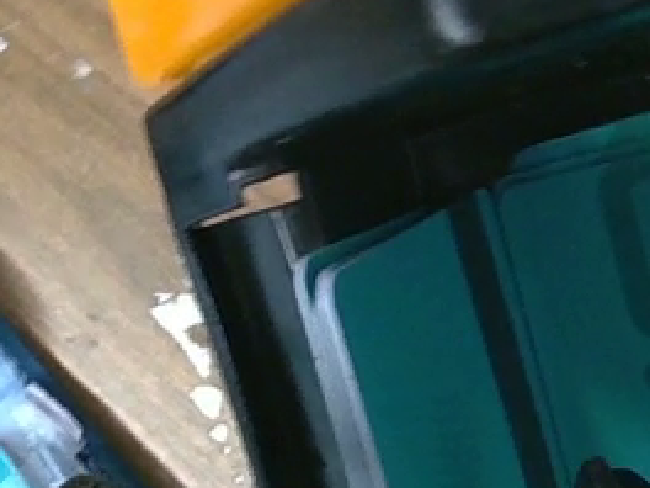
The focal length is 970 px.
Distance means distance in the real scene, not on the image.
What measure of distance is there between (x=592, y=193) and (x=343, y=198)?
0.038 meters

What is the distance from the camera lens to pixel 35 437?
0.488ft

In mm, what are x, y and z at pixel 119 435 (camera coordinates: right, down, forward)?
(-33, 30, 155)

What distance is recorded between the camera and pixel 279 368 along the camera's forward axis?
0.332ft

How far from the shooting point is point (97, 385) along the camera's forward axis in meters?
0.155

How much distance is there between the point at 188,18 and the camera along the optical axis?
0.094 m

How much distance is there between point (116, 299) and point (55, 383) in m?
0.018

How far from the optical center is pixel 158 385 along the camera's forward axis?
0.153m

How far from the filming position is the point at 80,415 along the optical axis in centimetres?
15.6

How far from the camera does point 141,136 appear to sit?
149 millimetres

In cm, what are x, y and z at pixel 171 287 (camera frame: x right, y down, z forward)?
(-2.4, 0.7, 15.1)

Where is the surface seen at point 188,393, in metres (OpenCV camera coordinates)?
(-0.021, 0.023, 0.152)

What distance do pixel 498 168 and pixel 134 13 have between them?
0.050 m

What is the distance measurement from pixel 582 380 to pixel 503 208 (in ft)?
0.081

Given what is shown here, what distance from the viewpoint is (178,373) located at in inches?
5.98

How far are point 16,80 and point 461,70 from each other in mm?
107

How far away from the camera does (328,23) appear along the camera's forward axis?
0.072m
